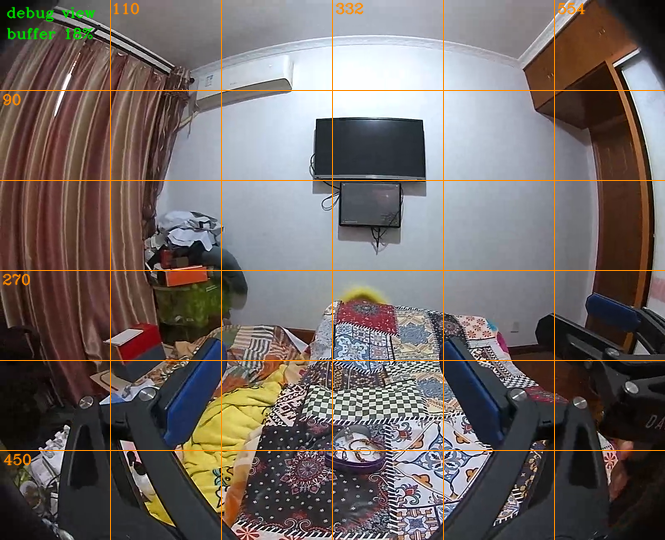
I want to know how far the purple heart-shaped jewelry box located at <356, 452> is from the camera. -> 0.35 metres
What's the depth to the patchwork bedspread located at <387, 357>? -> 0.81 metres
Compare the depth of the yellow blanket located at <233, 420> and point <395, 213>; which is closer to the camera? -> the yellow blanket located at <233, 420>
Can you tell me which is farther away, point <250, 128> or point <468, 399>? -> point <250, 128>
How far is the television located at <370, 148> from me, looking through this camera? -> 1.53 metres
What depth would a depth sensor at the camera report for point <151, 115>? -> 1.39 metres
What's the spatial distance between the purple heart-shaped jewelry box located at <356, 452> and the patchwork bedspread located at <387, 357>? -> 0.48 metres
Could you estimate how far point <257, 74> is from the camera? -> 1.47 metres
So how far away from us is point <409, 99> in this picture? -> 1.47 metres
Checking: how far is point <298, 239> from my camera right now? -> 1.75 metres
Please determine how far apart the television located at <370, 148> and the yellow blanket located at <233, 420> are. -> 1.61 metres
